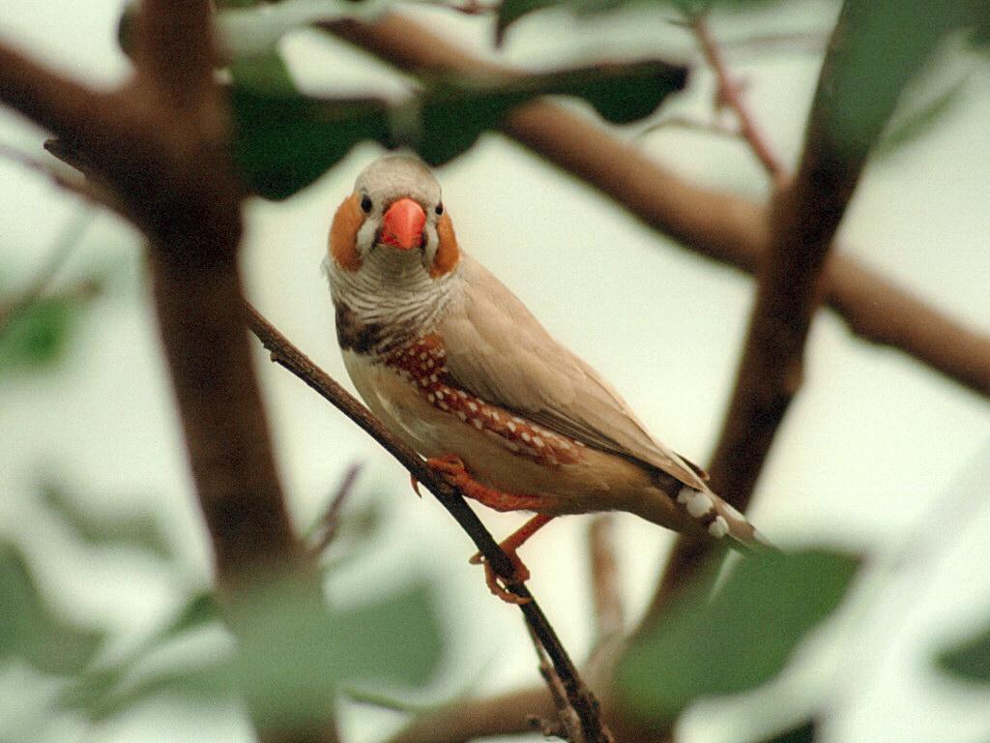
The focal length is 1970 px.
The width across the bird works out to thirty-five millimetres.
The z-distance from the camera to the bird is three hundred forty-eight millimetres.
Measured along its longest side, the bird is about ninety-five millimetres.
